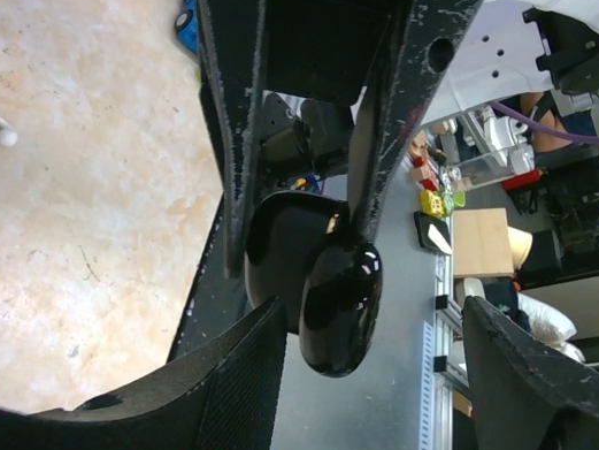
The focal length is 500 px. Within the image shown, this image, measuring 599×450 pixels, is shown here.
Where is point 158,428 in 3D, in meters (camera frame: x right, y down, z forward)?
(-0.018, 0.026, 0.065)

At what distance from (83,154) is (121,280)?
10.9cm

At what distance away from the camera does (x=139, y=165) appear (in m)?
0.488

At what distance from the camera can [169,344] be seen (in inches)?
18.13

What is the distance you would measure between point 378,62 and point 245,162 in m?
0.054

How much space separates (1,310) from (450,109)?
1.339 ft

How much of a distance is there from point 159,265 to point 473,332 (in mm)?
388

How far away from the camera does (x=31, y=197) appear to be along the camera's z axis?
15.91 inches

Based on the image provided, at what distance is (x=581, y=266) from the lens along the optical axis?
389.4cm

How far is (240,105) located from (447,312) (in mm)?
847

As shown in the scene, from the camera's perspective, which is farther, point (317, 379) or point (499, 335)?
point (317, 379)

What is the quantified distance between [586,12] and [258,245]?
0.321 meters

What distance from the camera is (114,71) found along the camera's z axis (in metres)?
0.493

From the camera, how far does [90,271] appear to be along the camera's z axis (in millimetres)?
423

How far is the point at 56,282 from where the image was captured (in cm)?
40.1

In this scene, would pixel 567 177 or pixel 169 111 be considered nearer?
pixel 169 111

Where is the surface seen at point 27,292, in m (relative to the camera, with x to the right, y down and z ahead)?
(-0.192, 0.049, 0.383)

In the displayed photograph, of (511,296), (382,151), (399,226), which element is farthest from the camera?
(511,296)

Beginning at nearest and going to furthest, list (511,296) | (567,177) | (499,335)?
(499,335)
(511,296)
(567,177)

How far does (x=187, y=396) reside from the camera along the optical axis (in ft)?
0.264

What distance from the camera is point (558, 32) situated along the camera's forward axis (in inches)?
16.30

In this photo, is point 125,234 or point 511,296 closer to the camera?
point 125,234

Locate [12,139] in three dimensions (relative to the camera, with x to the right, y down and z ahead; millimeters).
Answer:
(-206, -61, 396)
